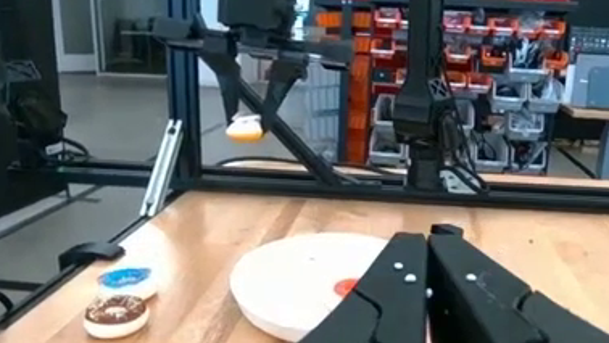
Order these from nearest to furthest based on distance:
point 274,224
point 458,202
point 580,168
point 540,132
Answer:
point 274,224 → point 458,202 → point 540,132 → point 580,168

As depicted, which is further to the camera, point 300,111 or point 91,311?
point 300,111

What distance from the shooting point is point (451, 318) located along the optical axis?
0.08 m

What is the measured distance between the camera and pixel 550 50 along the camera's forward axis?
2.23 meters

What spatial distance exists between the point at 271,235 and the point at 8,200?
261.3cm

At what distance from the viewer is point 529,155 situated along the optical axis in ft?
7.54

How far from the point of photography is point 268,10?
1.507 feet

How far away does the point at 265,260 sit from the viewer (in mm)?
544

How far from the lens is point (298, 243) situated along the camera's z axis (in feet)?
1.88

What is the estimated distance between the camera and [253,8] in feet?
1.51

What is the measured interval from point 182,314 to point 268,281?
8.1cm

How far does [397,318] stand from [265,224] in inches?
24.43

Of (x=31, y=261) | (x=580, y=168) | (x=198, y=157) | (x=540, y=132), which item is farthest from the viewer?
(x=580, y=168)

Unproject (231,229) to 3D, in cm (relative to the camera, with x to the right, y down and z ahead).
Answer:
(-8.8, 7.1, 66.4)

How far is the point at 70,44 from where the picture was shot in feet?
16.49

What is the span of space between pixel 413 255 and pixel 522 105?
7.616 ft

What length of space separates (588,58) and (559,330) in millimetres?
2445

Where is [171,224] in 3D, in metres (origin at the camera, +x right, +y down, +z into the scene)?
(-0.164, 0.066, 0.684)

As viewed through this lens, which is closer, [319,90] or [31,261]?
[31,261]

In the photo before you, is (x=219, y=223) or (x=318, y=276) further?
(x=219, y=223)

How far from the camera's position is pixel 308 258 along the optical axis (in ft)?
1.82

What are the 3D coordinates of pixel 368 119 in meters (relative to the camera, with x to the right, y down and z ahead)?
(0.352, -0.280, 2.810)

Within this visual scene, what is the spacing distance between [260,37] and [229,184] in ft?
1.24
